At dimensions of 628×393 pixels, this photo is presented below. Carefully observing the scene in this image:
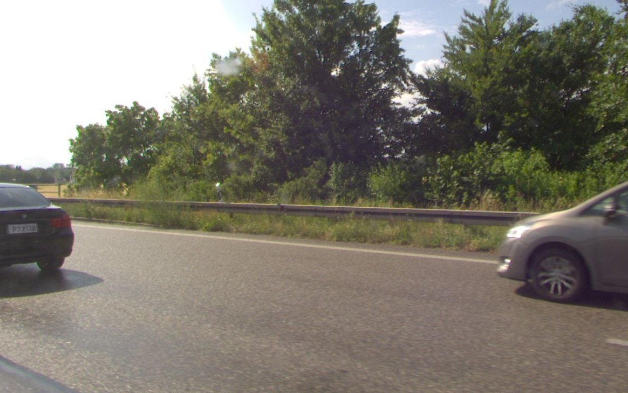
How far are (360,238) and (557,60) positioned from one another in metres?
10.3

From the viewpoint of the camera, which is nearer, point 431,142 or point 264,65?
point 431,142

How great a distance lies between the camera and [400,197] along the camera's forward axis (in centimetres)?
1588

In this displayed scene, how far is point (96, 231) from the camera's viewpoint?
1609cm

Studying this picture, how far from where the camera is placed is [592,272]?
583 centimetres

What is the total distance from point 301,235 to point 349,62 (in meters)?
7.99

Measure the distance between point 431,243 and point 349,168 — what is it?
6335 millimetres

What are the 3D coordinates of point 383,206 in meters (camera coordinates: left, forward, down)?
(-1.75, 13.28, 0.24)

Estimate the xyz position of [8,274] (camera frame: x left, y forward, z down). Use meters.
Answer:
(4.78, 8.80, 1.17)

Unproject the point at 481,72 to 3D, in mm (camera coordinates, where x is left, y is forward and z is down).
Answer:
(-5610, 17218, -3980)

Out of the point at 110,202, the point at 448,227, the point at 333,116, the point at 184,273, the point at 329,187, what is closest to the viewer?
the point at 184,273

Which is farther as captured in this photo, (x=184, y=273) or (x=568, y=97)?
(x=568, y=97)

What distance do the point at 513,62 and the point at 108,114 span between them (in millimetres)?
26610

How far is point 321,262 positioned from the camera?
378 inches

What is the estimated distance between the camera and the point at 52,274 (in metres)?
8.72

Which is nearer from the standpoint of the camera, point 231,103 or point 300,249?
point 300,249

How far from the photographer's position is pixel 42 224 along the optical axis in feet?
26.2

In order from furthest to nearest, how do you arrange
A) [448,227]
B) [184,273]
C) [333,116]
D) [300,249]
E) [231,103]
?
[231,103] → [333,116] → [448,227] → [300,249] → [184,273]

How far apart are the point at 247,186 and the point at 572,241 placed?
15473 millimetres

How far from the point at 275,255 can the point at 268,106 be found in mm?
11803

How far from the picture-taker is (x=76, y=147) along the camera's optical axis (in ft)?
121

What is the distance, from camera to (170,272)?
868 centimetres

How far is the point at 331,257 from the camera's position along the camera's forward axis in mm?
10041
